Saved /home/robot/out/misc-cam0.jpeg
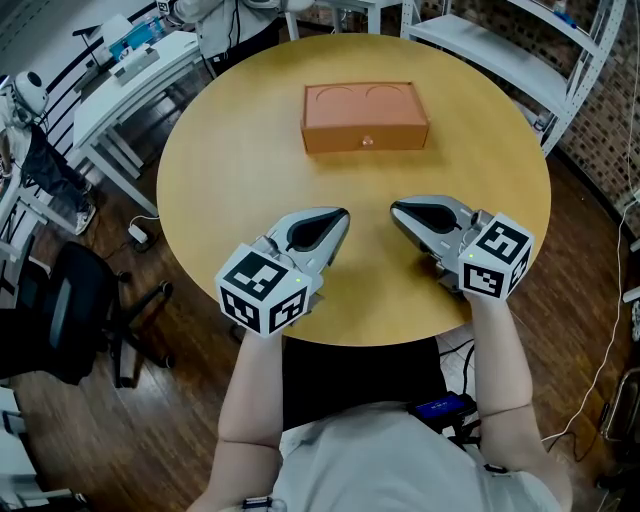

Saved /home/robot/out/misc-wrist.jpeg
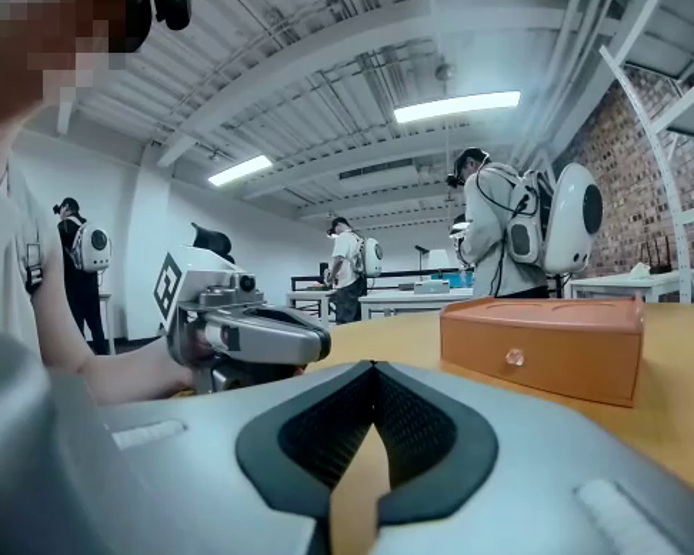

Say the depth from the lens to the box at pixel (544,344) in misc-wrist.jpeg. 15.4cm.
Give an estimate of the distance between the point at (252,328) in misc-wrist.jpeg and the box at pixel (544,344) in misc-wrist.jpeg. 25.9cm.
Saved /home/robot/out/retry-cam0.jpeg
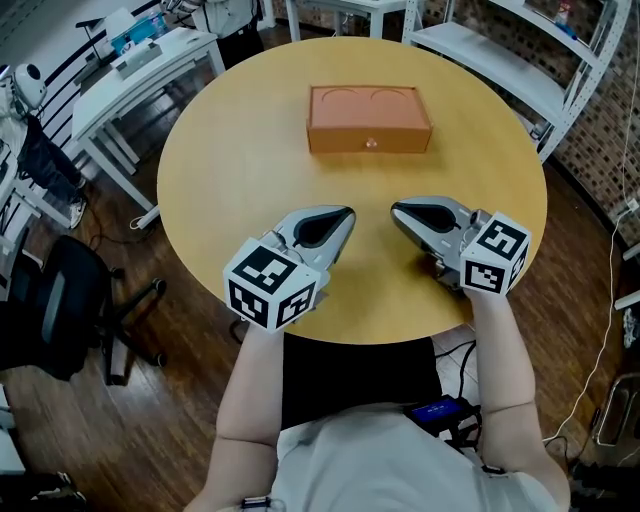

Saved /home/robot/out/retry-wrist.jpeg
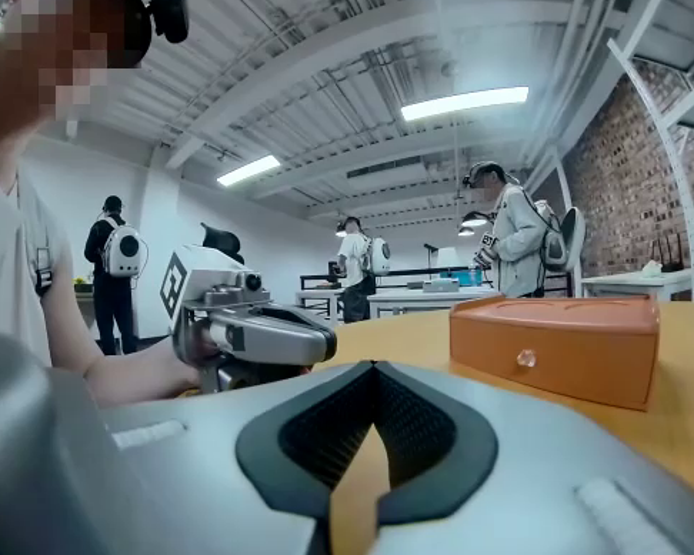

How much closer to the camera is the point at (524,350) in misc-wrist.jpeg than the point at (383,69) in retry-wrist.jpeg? 166.4cm.
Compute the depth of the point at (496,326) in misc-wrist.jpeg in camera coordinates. 20.6cm.
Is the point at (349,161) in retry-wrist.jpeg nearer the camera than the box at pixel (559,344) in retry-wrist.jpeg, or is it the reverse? The box at pixel (559,344) in retry-wrist.jpeg.
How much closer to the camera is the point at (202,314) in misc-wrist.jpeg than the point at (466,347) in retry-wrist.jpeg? 8.2cm.
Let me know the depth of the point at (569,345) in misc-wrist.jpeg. 13.1cm.
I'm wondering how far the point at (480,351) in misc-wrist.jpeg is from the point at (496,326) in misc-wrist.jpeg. 4.4cm.
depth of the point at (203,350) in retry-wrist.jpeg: 18.8cm.
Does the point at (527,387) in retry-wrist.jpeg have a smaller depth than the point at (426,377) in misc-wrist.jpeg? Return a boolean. False
